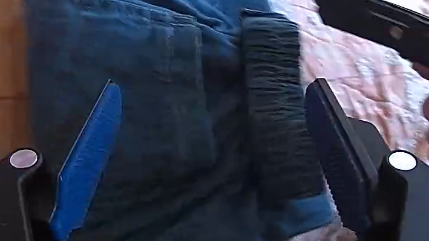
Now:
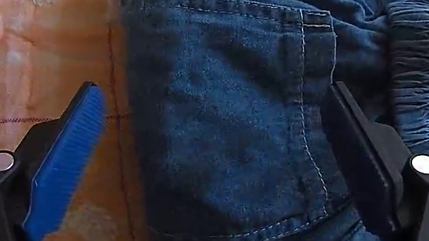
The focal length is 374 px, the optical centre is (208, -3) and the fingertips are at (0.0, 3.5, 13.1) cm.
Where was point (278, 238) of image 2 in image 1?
[142, 201]
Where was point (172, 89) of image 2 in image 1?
[58, 69]
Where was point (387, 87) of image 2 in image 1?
[242, 75]
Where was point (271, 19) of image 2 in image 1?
[143, 16]
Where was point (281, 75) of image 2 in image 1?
[150, 57]
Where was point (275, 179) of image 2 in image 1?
[142, 152]
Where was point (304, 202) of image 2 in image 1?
[167, 173]
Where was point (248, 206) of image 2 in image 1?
[117, 170]
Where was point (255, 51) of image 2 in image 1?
[128, 37]
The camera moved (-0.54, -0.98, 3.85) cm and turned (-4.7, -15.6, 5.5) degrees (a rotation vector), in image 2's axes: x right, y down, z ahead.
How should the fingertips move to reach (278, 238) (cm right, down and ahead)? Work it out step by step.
Match in image 1: (142, 201)
Lens distortion: too large to triangulate
Estimated depth ~ 11.2 cm
Right of the camera ~ 2.5 cm
Down from the camera ~ 8.7 cm
Offset = (right, down, depth) - fingertips = (2.5, 8.7, 11.2) - (0.0, 3.5, 13.1) = (2.5, 5.2, -1.9) cm
If I closed now, would that point be between the fingertips? no
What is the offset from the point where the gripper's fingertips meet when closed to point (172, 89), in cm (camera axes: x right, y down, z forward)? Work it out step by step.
Match in image 1: (58, 69)
Lens distortion: too large to triangulate
Estimated depth ~ 14.1 cm
Right of the camera = (x - centre x) * depth / focal length = (172 - 208) * 14.1 / 374 = -1.4 cm
Down from the camera = (y - centre y) * depth / focal length = (89 - (-3)) * 14.1 / 374 = 3.5 cm
Offset = (right, down, depth) - fingertips = (-1.4, 3.5, 14.1) - (0.0, 3.5, 13.1) = (-1.4, 0.0, 1.0) cm
If I closed now, would that point be between the fingertips? maybe
